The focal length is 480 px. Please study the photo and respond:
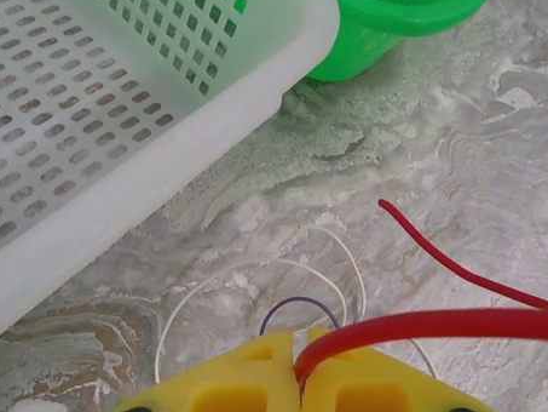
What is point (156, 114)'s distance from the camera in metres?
0.26

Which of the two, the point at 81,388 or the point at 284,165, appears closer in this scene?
the point at 81,388

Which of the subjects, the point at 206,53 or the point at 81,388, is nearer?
the point at 81,388

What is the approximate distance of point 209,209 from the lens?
253 mm

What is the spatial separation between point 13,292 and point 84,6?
0.21m

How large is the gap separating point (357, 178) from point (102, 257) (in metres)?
0.15

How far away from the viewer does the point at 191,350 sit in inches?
8.80

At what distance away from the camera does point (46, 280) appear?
12.2 cm

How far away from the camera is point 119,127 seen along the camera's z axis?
25.1 centimetres

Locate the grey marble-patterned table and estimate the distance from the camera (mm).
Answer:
[505,169], 316 mm

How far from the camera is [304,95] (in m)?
0.30

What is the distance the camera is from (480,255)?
28.4cm

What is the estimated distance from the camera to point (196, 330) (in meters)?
0.23

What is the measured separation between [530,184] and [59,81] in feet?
0.99

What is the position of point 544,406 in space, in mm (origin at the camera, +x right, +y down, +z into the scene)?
(147, 108, 255)

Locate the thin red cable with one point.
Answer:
[505, 324]

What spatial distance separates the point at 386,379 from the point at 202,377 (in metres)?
0.03

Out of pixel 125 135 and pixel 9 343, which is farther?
pixel 125 135

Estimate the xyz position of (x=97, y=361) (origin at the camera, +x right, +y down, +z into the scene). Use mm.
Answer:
(-77, 67, 212)
